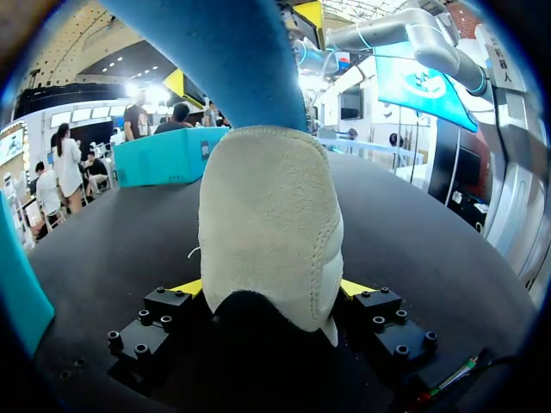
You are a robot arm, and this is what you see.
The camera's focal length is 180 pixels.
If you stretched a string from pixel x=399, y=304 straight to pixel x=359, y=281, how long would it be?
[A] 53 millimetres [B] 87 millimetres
[B] 87 millimetres
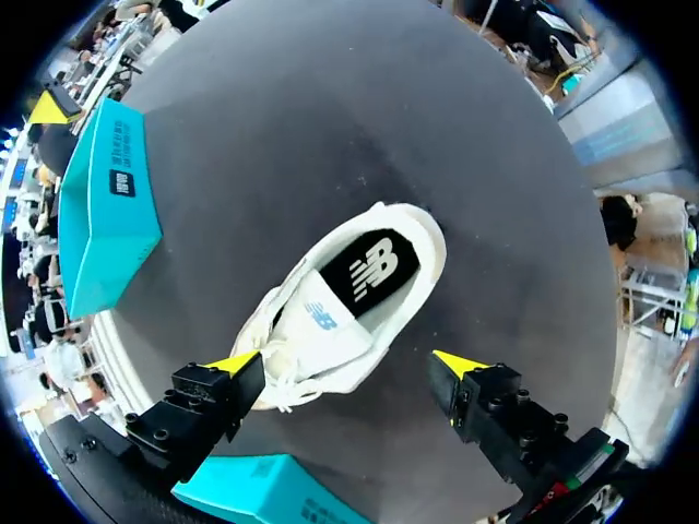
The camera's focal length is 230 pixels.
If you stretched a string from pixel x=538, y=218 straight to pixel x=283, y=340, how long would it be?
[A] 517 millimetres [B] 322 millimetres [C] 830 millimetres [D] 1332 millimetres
[B] 322 millimetres
